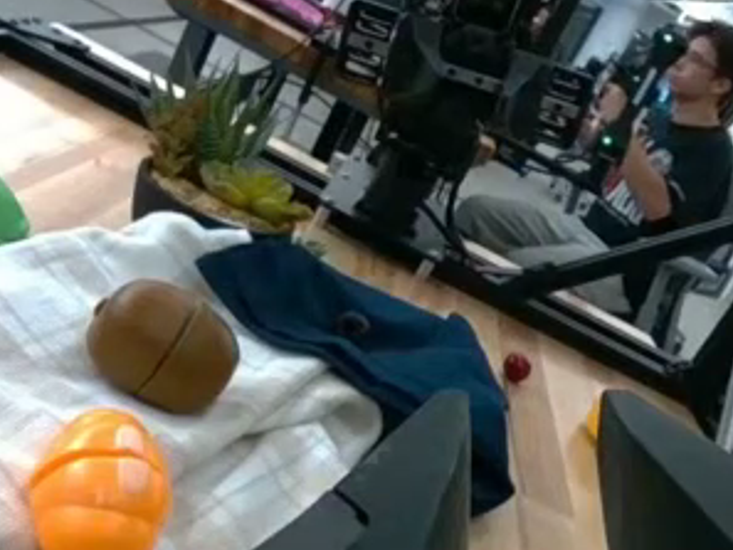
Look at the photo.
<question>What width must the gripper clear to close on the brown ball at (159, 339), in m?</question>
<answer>0.06 m</answer>
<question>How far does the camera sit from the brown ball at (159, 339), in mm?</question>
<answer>354 mm</answer>
